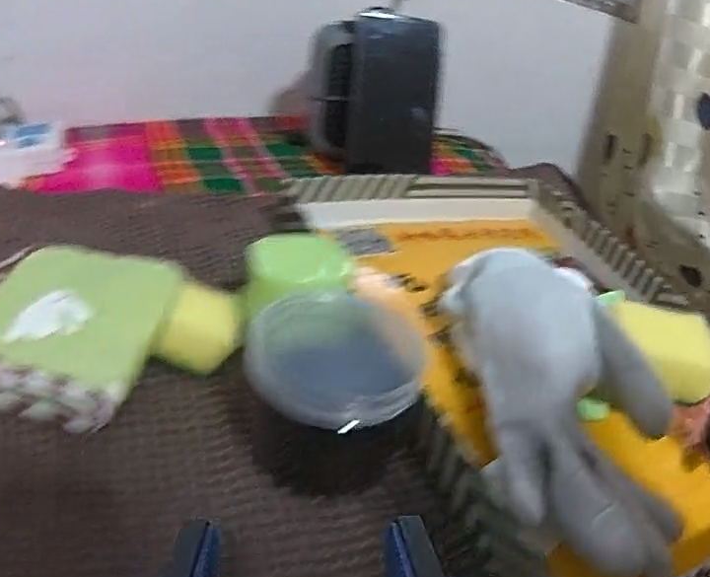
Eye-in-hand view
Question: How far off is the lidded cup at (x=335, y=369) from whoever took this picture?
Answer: 22.4 cm

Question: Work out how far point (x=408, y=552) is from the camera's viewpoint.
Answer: 9.9 cm

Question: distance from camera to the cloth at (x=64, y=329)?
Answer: 26.9 cm

